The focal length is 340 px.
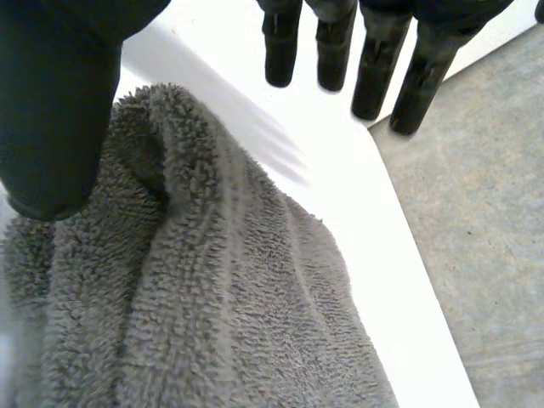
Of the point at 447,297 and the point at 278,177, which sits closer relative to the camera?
the point at 278,177

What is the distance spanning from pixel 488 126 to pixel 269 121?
54.1 centimetres

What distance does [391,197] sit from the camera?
70.0 cm

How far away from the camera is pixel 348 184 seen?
502 mm

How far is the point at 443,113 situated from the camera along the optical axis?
757 mm

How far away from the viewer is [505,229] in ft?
1.94

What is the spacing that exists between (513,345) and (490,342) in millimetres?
32

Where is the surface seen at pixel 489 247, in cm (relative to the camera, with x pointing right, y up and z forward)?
(39.6, -8.4, 59.8)

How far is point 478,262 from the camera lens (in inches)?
23.64

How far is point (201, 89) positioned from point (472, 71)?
0.71 m

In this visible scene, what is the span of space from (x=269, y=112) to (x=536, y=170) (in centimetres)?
52.0

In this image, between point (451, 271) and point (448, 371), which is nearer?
point (448, 371)

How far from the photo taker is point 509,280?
560mm

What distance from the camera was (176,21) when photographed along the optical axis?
0.33 meters

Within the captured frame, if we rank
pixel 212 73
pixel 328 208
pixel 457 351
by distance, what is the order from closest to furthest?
pixel 212 73 → pixel 328 208 → pixel 457 351

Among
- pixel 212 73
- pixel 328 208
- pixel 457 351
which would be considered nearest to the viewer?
pixel 212 73

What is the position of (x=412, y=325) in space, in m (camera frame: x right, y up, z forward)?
(0.190, -0.165, 0.441)

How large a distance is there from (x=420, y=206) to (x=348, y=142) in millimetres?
233

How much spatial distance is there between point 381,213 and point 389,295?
18.4 centimetres

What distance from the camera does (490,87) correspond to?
705 millimetres

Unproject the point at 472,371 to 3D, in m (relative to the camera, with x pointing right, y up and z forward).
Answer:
(0.336, -0.281, 0.548)

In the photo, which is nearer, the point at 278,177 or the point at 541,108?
the point at 278,177

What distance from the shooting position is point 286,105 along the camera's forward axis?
45.0cm
